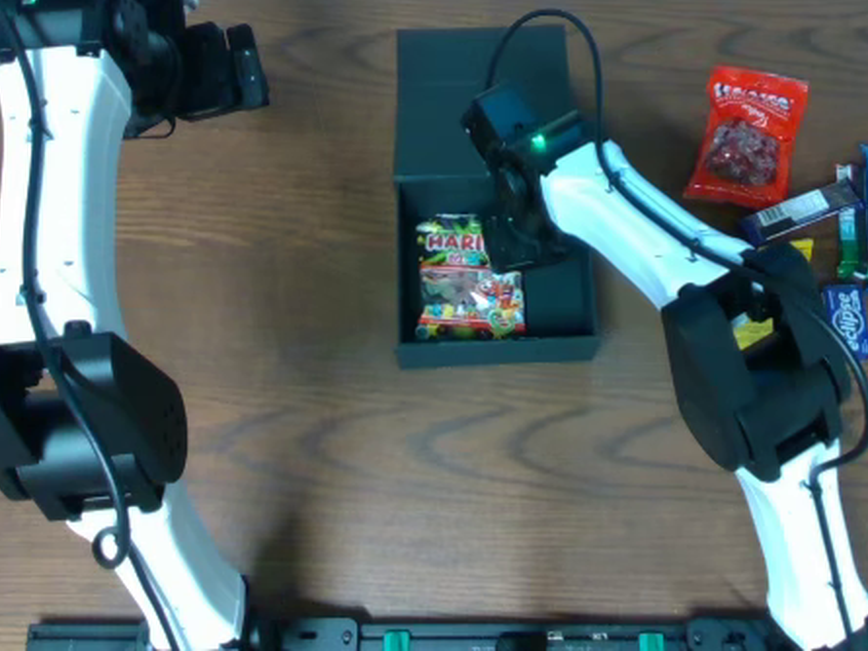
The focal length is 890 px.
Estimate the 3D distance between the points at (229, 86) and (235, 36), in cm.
5.3
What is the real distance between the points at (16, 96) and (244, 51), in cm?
24.1
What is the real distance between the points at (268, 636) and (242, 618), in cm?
5.0
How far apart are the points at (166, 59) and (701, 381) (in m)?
0.44
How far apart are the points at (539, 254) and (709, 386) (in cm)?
34.4
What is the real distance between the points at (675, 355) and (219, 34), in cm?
43.3
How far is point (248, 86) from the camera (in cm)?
71.8
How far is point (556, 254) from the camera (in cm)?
85.5
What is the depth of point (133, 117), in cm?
70.9
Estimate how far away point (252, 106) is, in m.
0.72
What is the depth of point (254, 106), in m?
0.72
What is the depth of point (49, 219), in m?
0.47
